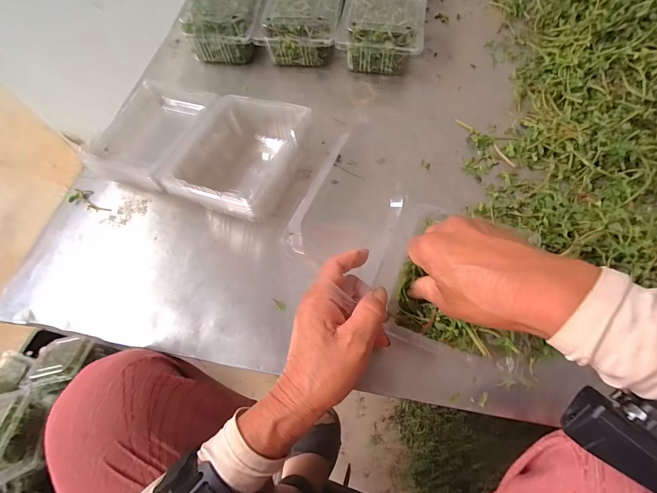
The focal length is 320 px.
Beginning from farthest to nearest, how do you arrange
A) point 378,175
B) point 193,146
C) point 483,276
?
point 378,175, point 193,146, point 483,276

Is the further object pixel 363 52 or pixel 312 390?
pixel 363 52

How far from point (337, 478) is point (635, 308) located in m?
1.009

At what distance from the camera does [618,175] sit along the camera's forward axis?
1.166 ft

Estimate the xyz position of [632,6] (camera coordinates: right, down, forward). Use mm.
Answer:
(381, -301, 398)

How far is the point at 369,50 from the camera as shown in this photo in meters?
0.422

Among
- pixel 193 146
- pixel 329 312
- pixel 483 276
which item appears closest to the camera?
pixel 483 276

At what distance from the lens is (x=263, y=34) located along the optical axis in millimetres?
435

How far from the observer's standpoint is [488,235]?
0.219 meters

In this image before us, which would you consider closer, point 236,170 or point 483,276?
point 483,276

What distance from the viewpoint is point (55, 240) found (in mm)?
362

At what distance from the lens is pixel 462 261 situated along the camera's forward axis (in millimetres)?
213

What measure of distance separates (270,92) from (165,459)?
17.21 inches

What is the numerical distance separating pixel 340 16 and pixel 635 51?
37.2cm

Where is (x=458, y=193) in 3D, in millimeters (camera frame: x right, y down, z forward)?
(149, -60, 366)

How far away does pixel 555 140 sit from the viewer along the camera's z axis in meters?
0.380

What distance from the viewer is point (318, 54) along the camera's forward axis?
450 mm

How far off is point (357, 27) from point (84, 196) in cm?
39.8

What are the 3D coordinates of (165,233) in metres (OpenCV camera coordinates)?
(-0.178, -0.014, 0.348)

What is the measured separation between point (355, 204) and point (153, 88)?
0.919 feet

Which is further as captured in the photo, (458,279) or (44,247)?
(44,247)

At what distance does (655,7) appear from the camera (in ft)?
1.269
